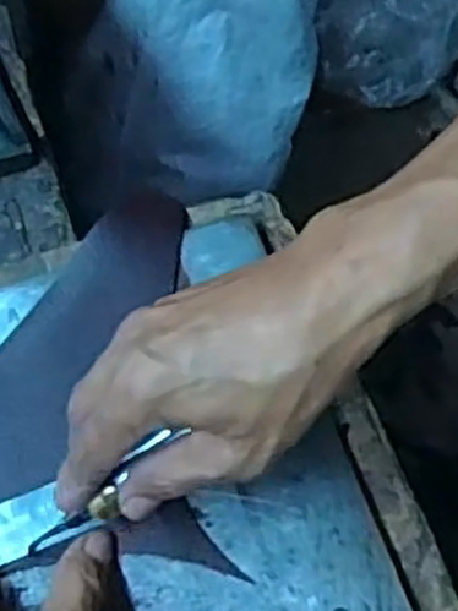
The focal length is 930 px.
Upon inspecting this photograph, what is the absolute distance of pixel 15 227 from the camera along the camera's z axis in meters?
0.544

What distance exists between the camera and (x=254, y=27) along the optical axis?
1121mm

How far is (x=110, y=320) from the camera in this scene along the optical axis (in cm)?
46.2

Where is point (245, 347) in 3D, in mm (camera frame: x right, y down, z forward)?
(6, 14, 331)

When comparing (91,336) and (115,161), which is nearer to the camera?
(91,336)

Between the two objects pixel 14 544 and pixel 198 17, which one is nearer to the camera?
pixel 14 544

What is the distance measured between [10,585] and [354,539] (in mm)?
148

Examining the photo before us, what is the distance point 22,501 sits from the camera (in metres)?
0.419

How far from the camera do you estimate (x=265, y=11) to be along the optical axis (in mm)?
1110

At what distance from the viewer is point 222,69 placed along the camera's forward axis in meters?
1.138

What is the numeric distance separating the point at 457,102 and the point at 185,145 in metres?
0.724

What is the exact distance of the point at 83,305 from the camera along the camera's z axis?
0.464m

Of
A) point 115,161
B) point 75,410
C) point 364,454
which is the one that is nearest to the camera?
point 75,410

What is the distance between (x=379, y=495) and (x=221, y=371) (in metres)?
0.128

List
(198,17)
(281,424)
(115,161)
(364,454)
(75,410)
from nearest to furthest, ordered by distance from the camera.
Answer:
1. (281,424)
2. (75,410)
3. (364,454)
4. (198,17)
5. (115,161)

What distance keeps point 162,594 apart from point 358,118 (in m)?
1.459

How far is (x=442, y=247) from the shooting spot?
0.323 metres

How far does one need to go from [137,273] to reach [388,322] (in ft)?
0.579

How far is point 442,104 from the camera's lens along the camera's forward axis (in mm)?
1700

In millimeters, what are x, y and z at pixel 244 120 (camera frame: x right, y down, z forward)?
(20, -241, 1201)

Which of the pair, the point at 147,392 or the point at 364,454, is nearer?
the point at 147,392

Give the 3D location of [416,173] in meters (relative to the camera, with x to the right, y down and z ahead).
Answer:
(0.069, -0.048, 0.340)

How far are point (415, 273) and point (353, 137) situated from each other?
149.8 centimetres
